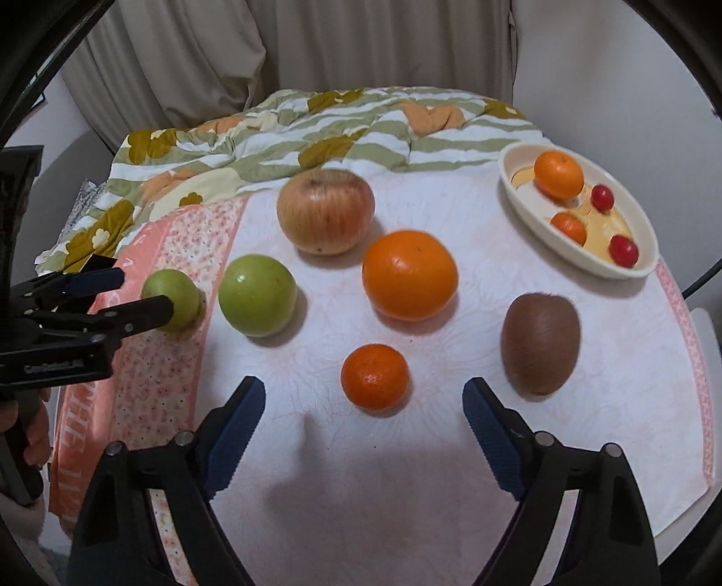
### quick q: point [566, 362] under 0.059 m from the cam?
Nope

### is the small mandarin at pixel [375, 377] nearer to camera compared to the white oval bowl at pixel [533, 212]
Yep

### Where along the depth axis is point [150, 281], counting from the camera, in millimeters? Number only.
172

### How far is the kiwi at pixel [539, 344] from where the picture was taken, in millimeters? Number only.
129

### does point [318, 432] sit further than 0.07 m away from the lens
Yep

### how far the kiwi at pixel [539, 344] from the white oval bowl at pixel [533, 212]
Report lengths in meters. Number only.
0.112

